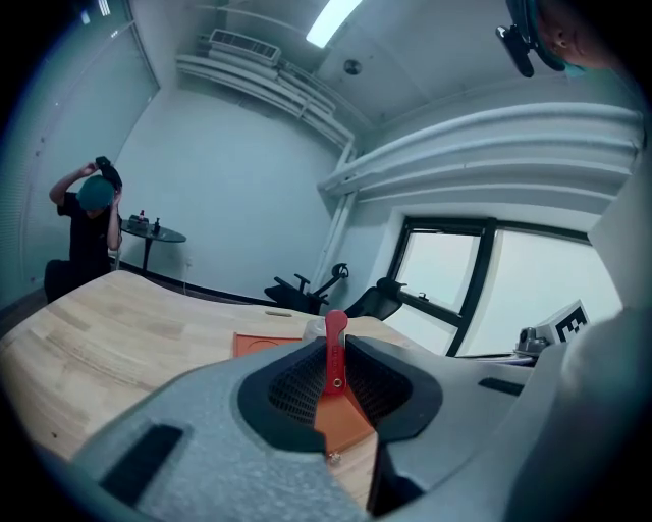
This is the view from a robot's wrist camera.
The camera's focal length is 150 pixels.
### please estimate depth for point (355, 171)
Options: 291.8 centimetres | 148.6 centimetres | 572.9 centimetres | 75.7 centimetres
148.6 centimetres

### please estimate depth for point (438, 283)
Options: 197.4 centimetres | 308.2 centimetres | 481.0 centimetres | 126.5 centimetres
126.5 centimetres

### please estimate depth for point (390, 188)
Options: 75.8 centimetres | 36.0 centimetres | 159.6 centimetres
159.6 centimetres

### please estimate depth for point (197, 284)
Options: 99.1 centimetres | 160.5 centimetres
160.5 centimetres

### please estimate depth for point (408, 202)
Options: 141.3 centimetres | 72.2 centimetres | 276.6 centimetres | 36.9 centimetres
141.3 centimetres

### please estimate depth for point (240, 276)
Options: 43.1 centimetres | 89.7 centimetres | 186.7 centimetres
186.7 centimetres

